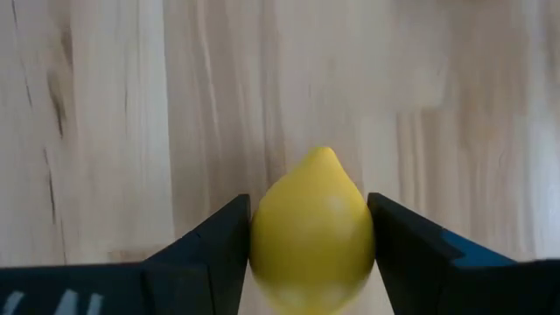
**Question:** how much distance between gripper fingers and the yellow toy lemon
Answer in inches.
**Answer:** roughly 1.1 inches

